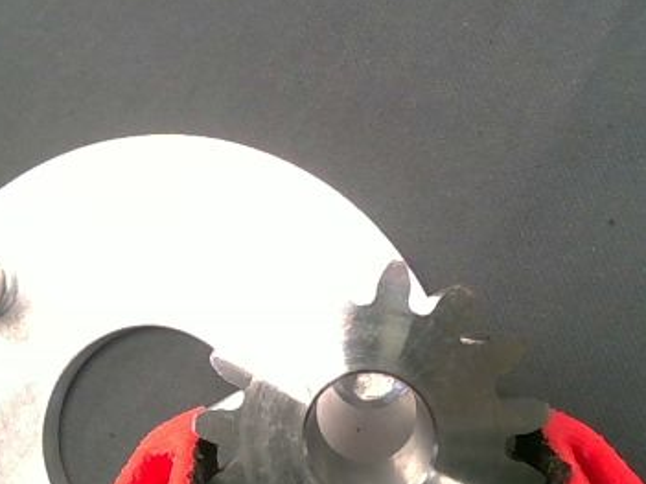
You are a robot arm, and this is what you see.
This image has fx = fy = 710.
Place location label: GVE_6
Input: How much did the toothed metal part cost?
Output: Can't tell from a photo.
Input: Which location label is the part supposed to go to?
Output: GVE_6
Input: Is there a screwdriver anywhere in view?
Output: No, there's no screwdriver in view.
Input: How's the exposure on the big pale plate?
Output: Overexposed, mostly blown out to white.
Input: Compute the depth of the held gear at (x=370, y=464) in camera coordinates. Report lengths in cm. Just the number.
Output: 8.6
